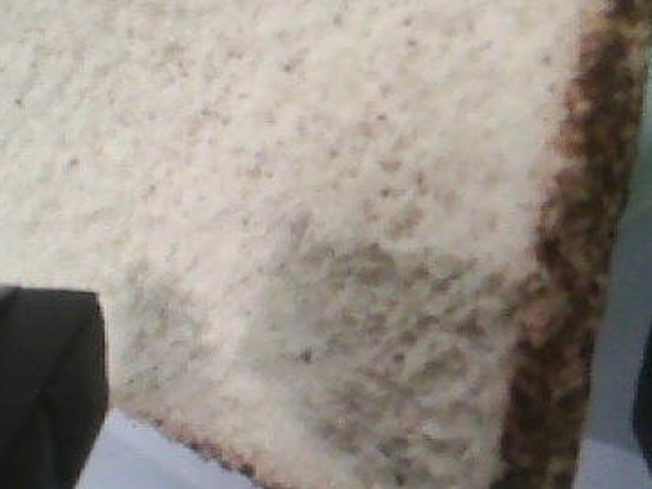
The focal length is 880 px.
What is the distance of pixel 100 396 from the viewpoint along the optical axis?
0.107 meters

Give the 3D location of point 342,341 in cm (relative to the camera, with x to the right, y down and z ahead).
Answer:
(0.2, 1.4, 12.6)

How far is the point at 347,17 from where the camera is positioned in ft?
0.407

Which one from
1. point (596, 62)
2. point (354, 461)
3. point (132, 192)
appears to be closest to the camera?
point (596, 62)

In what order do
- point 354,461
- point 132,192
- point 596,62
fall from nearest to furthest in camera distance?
1. point 596,62
2. point 354,461
3. point 132,192

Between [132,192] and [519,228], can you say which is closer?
[519,228]

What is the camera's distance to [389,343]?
0.121 metres

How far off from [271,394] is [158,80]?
54 millimetres

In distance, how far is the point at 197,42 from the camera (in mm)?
140

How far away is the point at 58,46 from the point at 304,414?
0.078 m

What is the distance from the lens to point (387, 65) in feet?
0.394

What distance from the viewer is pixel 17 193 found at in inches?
6.53

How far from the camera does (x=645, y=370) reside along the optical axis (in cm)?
10.9

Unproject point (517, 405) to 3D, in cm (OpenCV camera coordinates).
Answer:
(2.4, 2.0, 11.1)

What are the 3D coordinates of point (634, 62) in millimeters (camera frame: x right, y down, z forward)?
(38, -22, 104)

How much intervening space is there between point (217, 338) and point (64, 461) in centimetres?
4.7

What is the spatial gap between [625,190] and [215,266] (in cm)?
6.4

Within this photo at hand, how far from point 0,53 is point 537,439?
0.117m

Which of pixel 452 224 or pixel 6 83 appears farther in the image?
pixel 6 83

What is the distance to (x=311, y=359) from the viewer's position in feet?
0.426

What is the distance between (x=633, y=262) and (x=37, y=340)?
0.086 m

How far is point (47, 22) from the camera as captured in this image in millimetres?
158

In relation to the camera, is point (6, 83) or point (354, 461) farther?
point (6, 83)
